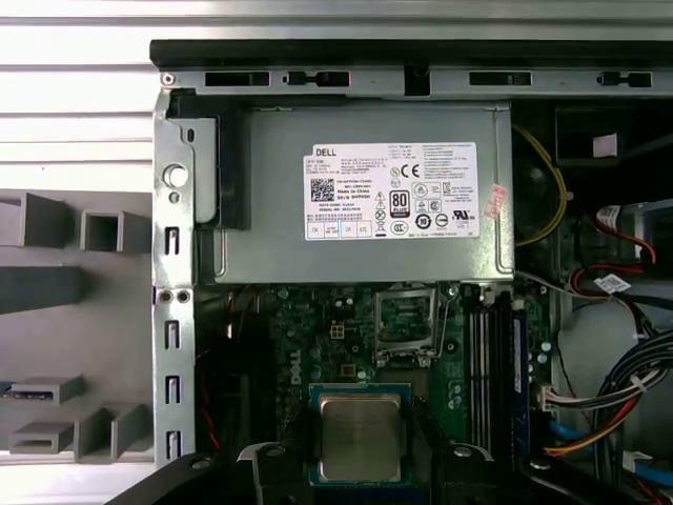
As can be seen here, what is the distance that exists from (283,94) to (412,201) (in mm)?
72

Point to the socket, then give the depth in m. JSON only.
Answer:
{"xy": [405, 321], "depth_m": 0.326}

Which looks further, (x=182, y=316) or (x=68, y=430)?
(x=68, y=430)

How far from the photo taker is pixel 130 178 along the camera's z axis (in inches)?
13.33

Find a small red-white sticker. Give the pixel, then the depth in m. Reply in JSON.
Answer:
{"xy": [494, 201], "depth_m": 0.186}

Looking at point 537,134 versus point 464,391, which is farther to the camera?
point 464,391

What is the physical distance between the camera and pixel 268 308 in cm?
32.4

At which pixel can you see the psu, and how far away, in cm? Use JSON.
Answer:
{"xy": [274, 233], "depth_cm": 18.3}

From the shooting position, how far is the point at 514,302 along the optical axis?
12.12 inches

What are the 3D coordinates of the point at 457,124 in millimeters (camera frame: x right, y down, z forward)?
(54, -60, 186)

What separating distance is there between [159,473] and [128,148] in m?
0.309

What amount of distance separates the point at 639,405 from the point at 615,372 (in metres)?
0.095

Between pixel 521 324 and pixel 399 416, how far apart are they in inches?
7.36

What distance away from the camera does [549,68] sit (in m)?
0.177

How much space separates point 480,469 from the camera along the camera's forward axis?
10.0cm

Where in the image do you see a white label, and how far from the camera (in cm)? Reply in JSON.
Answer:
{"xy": [391, 189], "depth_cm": 18.5}

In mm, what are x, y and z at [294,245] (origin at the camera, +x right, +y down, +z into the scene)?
(-18, -5, 184)

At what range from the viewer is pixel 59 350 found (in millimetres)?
329

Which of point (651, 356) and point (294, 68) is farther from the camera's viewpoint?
point (651, 356)

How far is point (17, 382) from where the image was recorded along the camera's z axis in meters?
0.327

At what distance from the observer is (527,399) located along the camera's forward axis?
29.5 centimetres
